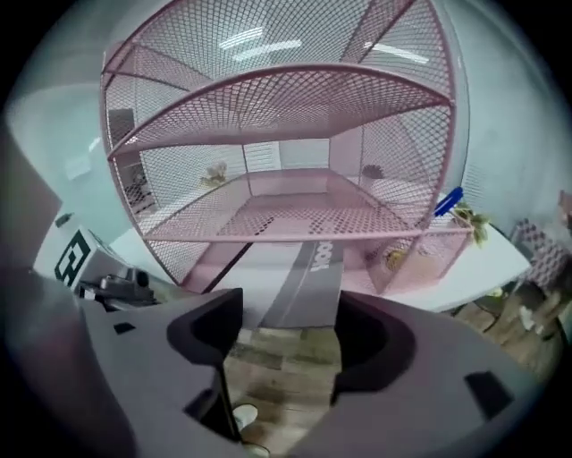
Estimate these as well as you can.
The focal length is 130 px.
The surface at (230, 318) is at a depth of 0.07 metres.
